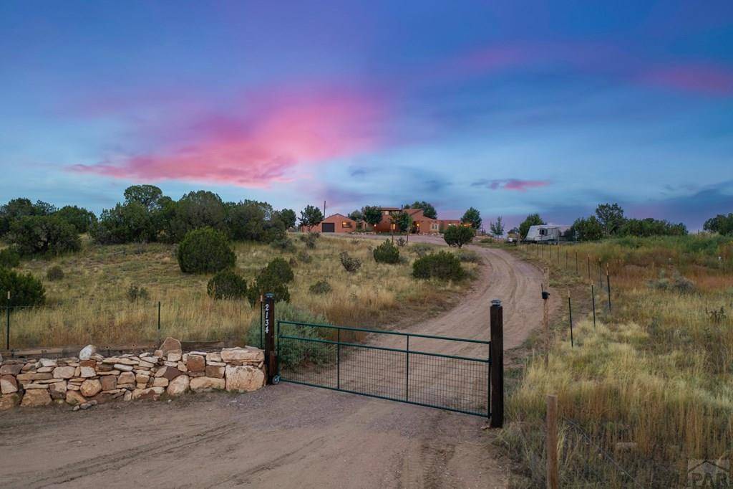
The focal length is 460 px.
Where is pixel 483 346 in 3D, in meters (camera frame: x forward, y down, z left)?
(14.98, 3.30, -3.79)

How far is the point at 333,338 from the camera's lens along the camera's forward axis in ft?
46.8

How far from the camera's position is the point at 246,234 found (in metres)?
49.0

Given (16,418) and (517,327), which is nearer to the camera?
(16,418)

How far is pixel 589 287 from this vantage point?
91.7 ft

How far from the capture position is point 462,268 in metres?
32.5

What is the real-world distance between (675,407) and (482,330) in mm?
10049

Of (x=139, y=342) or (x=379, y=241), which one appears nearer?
(x=139, y=342)

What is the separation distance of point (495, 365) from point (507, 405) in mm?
1305

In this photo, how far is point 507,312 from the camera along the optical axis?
22.1 m

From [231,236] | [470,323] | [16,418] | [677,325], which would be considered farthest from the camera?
[231,236]

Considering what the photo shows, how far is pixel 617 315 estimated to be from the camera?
19.2 m

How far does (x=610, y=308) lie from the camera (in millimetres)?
20891

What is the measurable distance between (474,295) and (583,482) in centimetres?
2133

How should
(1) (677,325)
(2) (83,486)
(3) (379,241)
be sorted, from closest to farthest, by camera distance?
1. (2) (83,486)
2. (1) (677,325)
3. (3) (379,241)

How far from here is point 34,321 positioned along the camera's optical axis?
13.6 m

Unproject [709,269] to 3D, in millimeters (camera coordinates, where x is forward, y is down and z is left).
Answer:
(31969, 1707, -23676)

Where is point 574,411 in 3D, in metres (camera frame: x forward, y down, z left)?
(8.31, 3.00, -3.74)

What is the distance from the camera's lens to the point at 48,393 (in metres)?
9.70

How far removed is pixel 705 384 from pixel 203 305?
15.4 m

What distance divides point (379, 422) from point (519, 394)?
9.24ft

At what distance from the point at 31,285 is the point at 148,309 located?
5283 millimetres
